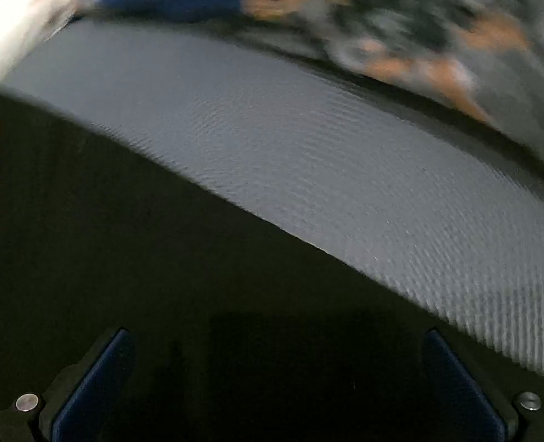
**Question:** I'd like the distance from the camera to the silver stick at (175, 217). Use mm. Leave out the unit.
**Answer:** Silver stick not found.

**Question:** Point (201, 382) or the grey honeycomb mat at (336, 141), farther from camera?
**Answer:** grey honeycomb mat at (336, 141)

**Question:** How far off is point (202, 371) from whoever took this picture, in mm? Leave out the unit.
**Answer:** 140

